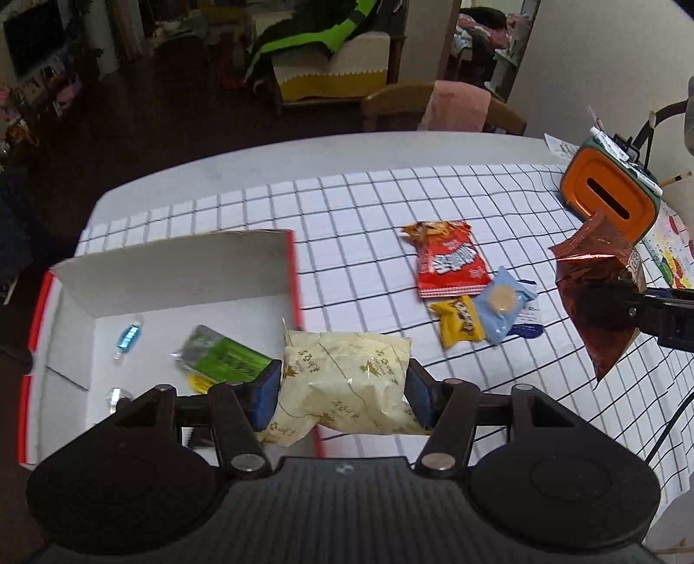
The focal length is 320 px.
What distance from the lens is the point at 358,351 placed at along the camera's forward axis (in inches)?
5.58

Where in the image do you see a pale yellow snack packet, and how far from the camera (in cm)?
(347, 382), 12.9 cm

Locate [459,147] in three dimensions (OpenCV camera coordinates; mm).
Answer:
(219, -271, 550)

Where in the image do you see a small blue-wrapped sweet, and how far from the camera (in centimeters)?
(128,339), 31.4 centimeters

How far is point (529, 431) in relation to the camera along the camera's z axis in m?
0.064

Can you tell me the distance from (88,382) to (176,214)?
0.877 ft

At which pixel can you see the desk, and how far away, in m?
[369,208], 0.446 m

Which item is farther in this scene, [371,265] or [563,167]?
[563,167]

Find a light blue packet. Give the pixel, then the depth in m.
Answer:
[503, 304], 0.343 m

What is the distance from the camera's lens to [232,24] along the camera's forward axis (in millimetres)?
2814

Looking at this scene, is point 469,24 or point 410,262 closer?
point 410,262

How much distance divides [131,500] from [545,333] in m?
0.437

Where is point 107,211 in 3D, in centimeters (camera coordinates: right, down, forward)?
(-39.2, -13.1, 42.7)

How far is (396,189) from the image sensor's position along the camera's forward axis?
18.53 inches

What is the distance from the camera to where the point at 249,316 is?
1.145ft

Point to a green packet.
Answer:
(226, 358)

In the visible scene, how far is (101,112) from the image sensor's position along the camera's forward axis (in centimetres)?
202.5

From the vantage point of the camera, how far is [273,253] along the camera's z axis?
0.300 metres

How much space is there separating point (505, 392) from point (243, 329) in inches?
11.69

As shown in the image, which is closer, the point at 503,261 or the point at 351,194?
the point at 503,261

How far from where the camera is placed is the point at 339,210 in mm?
441

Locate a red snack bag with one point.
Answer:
(449, 260)

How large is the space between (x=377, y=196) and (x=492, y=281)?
20.6cm
